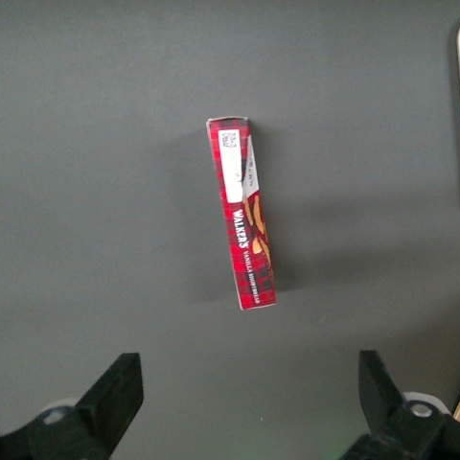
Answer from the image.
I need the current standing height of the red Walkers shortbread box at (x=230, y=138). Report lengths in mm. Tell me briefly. The red Walkers shortbread box at (x=230, y=138) rises 106 millimeters from the table.
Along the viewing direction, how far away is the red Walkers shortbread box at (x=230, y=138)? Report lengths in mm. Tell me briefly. From the lens, the red Walkers shortbread box at (x=230, y=138) is about 374 millimeters away.
